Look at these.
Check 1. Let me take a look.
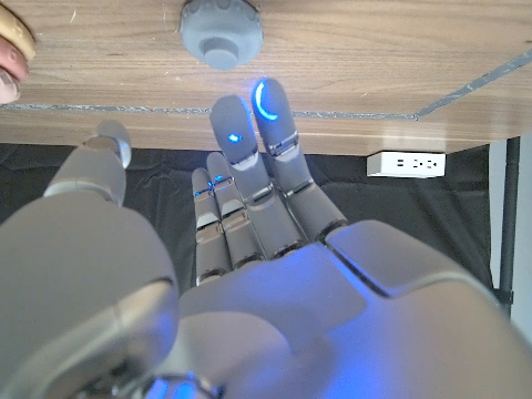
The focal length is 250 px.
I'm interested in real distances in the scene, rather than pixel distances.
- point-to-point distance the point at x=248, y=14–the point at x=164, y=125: 306 millimetres
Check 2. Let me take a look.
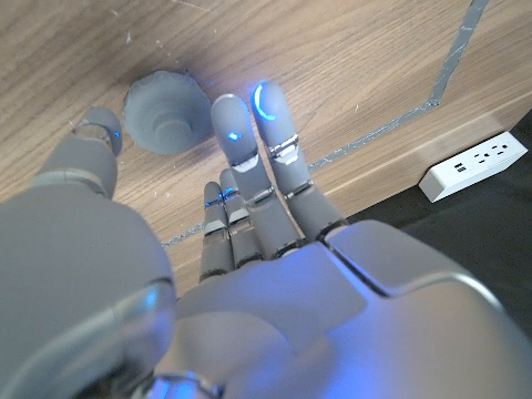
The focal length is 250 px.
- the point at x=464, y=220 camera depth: 502 millimetres
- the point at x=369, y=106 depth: 270 millimetres
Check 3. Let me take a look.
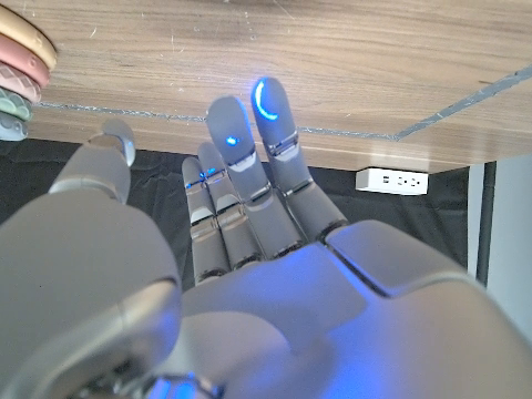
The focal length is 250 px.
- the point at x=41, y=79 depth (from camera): 208 millimetres
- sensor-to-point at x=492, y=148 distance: 415 millimetres
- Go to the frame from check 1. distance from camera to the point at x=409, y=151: 565 millimetres
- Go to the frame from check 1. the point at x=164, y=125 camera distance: 418 millimetres
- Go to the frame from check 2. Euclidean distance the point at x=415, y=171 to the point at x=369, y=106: 269 millimetres
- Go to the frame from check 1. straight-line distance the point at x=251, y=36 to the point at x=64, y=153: 649 millimetres
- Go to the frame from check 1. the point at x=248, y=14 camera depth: 161 millimetres
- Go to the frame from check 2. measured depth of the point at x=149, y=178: 225 millimetres
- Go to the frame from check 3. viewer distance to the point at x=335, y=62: 224 millimetres
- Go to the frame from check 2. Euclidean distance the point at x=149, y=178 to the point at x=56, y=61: 112 millimetres
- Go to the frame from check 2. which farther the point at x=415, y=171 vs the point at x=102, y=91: the point at x=415, y=171
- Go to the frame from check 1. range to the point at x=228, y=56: 176 millimetres
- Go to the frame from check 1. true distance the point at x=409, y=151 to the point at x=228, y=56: 511 millimetres
